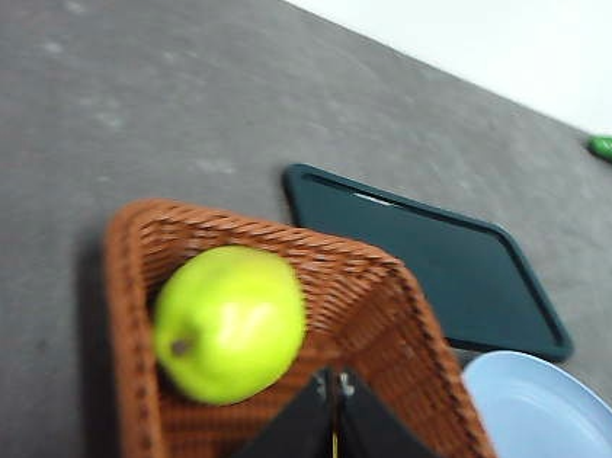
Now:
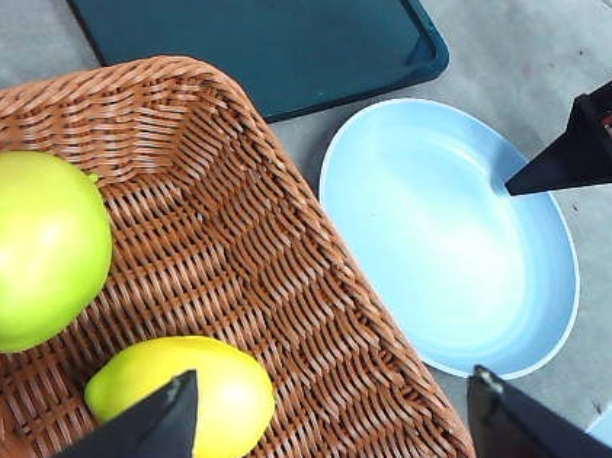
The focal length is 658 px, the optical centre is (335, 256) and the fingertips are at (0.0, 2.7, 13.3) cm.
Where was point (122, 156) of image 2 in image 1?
[309, 307]
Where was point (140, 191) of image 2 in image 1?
[308, 343]
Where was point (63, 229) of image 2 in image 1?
[278, 307]
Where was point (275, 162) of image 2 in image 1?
[436, 340]
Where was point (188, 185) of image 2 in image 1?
[348, 351]
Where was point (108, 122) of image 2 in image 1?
[311, 275]
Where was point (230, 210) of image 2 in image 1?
[381, 377]
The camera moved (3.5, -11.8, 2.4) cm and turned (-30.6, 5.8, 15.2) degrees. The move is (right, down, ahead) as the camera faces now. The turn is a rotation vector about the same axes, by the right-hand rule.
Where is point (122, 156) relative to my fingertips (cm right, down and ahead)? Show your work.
Match in image 1: (309, 307)
Lens distortion: small
Without the rotation = (309, 307) rotated by (30.6, -5.8, -15.2) degrees = (199, -48)
Parallax in y = -48 - 156 = -204 px
Pixels from centre = -48 - 256 = -304 px
Depth = (focal length * move down - pixels from centre * move ahead) / parallax = (658 * (-11.8) - (-304) * 2.4) / (-204) = (-7764.4 - (-729.6)) / (-204) = -7034.8 / (-204) = 34.5 cm
Right of the camera = (x - centre x) * depth / focal length = (122 - 335) * 34.5 / 658 = -11.2 cm
Down from the camera = (y - centre y) * depth / focal length = (156 - 256) * 34.5 / 658 = -5.2 cm
From the fingertips = (right, down, depth) - fingertips = (-11.2, -5.2, 34.5) - (0.0, 2.7, 13.3) = (-11.2, -7.9, 21.2) cm
Is that point where the fingertips would close? no
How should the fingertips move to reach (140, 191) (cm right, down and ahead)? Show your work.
Match in image 1: (308, 343)
Lens distortion: small
Without the rotation = (308, 343) rotated by (30.6, -5.8, -15.2) degrees = (211, -6)
Parallax in y = -6 - 191 = -197 px
Pixels from centre = -6 - 256 = -262 px
Depth = (focal length * move down - pixels from centre * move ahead) / parallax = (658 * (-11.8) - (-262) * 2.4) / (-197) = (-7764.4 - (-628.8)) / (-197) = -7135.6 / (-197) = 36.2 cm
Right of the camera = (x - centre x) * depth / focal length = (140 - 335) * 36.2 / 658 = -10.7 cm
Down from the camera = (y - centre y) * depth / focal length = (191 - 256) * 36.2 / 658 = -3.6 cm
From the fingertips = (right, down, depth) - fingertips = (-10.7, -3.6, 36.2) - (0.0, 2.7, 13.3) = (-10.7, -6.3, 22.9) cm
Is that point where the fingertips would close? no
